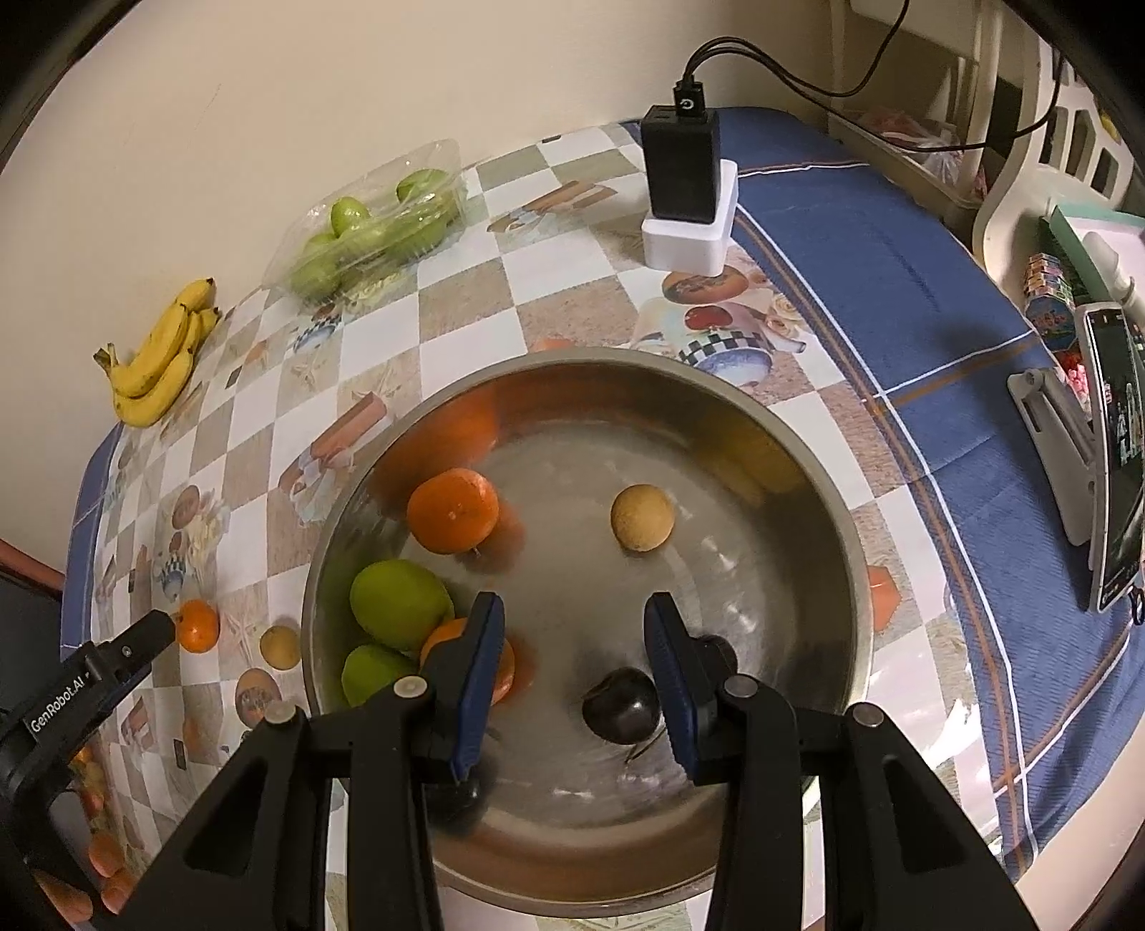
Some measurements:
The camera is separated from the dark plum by 14 centimeters.
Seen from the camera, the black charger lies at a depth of 18 centimeters.
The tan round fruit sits 17 centimeters from the camera.
